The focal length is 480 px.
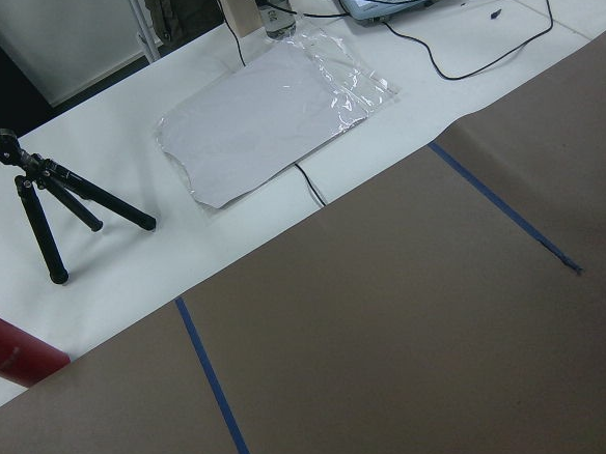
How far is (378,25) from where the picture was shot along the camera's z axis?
1004 millimetres

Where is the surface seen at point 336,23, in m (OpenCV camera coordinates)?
(0.073, -0.440, 1.037)

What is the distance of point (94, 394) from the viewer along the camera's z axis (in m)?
0.578

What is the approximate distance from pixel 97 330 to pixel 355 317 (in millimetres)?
429

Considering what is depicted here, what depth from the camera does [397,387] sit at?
502mm

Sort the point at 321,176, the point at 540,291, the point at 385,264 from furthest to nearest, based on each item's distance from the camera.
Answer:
the point at 321,176 → the point at 385,264 → the point at 540,291

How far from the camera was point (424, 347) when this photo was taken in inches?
20.39

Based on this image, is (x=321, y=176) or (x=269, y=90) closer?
(x=321, y=176)

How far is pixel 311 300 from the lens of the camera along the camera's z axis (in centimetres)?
57.8

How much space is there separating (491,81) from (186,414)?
2.372 ft

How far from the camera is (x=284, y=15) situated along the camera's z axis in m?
1.024

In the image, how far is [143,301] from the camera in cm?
75.7

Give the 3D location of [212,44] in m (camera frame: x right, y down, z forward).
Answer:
(-0.208, -0.419, 1.097)

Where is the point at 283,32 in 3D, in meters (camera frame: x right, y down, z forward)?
(-0.042, -0.424, 1.046)

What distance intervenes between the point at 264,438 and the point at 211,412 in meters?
0.070

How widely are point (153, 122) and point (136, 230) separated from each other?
0.269 meters

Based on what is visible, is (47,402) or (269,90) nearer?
(47,402)

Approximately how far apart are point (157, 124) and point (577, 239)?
30.72 inches

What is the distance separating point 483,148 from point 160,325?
478 millimetres

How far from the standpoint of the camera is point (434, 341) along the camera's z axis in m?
0.520

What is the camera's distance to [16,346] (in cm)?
60.6

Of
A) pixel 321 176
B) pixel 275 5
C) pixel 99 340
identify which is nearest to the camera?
pixel 99 340

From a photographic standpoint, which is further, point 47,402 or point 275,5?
point 275,5
